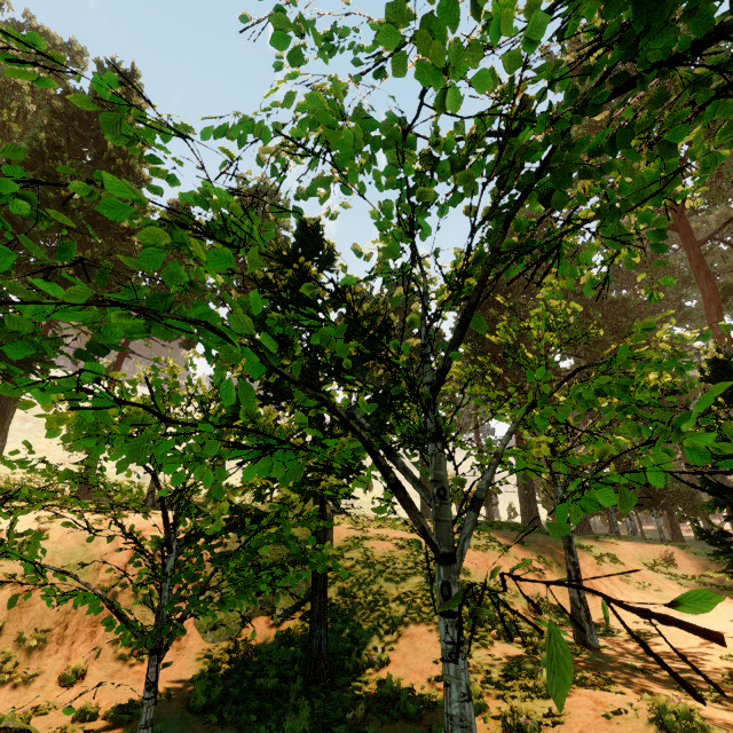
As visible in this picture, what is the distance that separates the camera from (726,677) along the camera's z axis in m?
9.26

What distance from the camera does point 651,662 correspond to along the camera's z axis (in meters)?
10.4

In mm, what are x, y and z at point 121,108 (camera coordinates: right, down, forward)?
(-1370, -1447, 2053)

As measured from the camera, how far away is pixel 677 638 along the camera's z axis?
12578 mm

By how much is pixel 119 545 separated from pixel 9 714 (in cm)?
574

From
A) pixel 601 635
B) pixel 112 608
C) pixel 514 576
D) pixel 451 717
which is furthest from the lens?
pixel 601 635

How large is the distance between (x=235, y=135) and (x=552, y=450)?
14.0 m

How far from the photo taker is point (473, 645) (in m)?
10.1

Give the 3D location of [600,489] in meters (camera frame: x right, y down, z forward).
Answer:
(1.42, 0.74, 2.21)

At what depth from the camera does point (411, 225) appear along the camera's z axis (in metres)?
2.30

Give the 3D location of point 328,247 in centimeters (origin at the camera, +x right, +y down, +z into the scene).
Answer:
(-145, -448, 1384)

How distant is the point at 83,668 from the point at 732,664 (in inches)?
687

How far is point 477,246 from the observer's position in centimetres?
396

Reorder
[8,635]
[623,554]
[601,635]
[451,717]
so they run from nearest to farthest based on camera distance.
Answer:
1. [451,717]
2. [8,635]
3. [601,635]
4. [623,554]

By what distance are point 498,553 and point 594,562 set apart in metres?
5.43

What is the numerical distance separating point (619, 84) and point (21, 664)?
1538 centimetres

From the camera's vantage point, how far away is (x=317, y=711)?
25.0ft

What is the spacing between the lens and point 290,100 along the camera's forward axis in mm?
3756

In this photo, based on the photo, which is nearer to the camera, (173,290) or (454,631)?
(454,631)

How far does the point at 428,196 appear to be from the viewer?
7.61 ft

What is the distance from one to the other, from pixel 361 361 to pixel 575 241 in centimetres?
700

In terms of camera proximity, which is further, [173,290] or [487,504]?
[487,504]

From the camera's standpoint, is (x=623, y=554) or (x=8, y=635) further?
(x=623, y=554)
